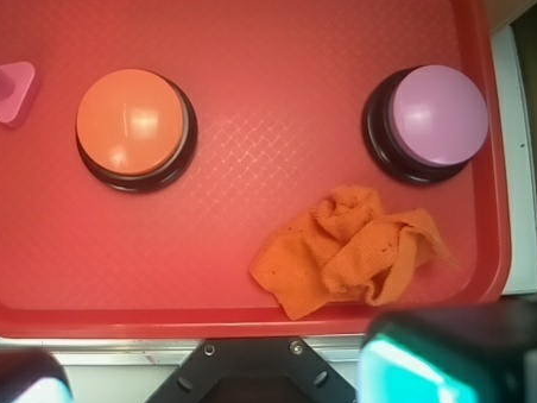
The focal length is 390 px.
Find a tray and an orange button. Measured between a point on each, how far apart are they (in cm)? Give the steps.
Tray: at (99, 300), depth ~ 27.6 cm
Orange button: at (133, 123), depth ~ 25.7 cm
Gap in the image plane ~ 12.3 cm
Depth gap = 27.6 - 25.7 = 1.9 cm
Total distance = sqrt(gap in the image plane**2 + depth gap**2) = sqrt(12.3**2 + 1.9**2) = 12.4 cm
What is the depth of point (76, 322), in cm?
26.7
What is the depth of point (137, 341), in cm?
27.1
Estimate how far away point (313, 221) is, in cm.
27.2
